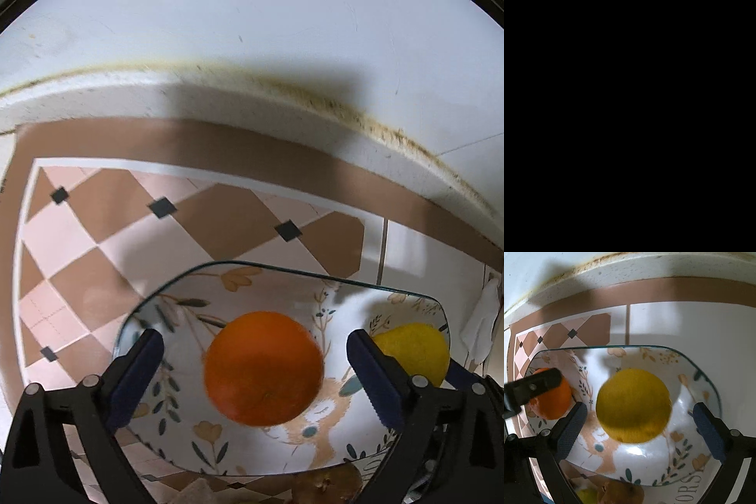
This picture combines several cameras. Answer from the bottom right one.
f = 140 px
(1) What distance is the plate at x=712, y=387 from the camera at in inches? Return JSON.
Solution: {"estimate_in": 4.2}
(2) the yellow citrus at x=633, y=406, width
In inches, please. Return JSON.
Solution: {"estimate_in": 2.2}
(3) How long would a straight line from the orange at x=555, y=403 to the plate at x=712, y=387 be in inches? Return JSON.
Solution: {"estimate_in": 6.2}
